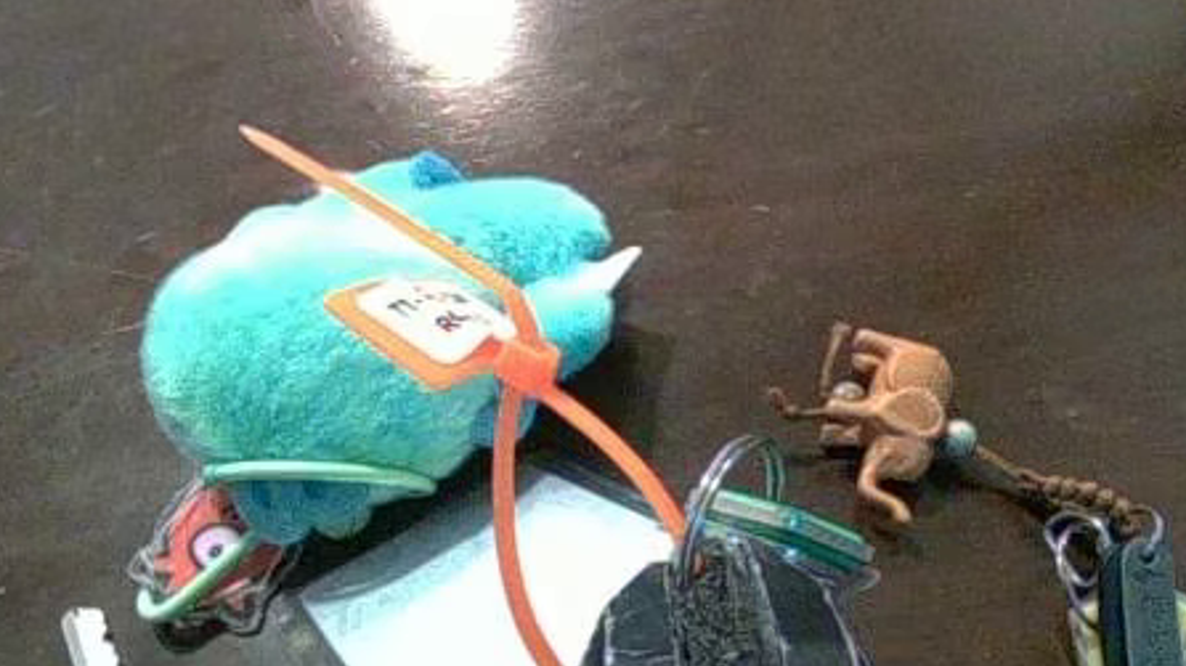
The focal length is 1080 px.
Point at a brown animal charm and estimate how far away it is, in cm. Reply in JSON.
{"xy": [887, 407], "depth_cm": 20.3}
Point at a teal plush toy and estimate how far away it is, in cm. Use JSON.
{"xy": [250, 372], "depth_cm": 18.2}
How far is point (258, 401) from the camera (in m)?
0.183
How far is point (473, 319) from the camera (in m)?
0.181
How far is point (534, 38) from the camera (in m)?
0.286
